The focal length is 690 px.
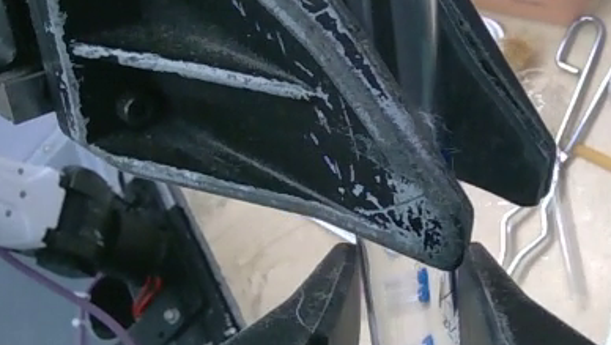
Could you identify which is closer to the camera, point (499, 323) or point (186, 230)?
point (499, 323)

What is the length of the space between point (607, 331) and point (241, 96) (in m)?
0.379

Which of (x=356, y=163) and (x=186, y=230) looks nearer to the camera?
(x=356, y=163)

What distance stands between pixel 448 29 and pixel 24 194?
52.0 centimetres

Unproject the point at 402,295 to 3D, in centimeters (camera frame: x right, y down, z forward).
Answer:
(2.0, 2.5, 13.6)

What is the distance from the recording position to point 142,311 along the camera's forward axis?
0.694 meters

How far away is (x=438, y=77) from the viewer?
0.407 ft

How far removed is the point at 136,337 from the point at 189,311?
7.3 centimetres

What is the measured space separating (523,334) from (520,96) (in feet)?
0.167

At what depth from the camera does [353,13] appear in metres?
0.116

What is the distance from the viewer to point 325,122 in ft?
0.375

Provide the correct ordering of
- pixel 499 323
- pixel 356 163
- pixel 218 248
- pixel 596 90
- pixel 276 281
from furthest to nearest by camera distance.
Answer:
pixel 218 248
pixel 276 281
pixel 596 90
pixel 356 163
pixel 499 323

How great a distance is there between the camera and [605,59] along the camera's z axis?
486 millimetres

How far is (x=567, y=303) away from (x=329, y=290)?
38.3cm

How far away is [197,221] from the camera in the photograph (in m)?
0.708

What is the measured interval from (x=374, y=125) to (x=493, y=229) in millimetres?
414

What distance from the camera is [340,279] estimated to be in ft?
0.382

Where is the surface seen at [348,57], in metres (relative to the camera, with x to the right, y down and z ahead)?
(0.007, -0.018, 0.106)

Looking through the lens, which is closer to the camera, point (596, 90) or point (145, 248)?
point (596, 90)

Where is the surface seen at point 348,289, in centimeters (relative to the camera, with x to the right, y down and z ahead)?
(0.8, 2.0, 11.7)

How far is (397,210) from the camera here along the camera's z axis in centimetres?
11.2

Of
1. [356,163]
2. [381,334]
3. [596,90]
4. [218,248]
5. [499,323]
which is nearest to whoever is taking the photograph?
[499,323]

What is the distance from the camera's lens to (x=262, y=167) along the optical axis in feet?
0.421
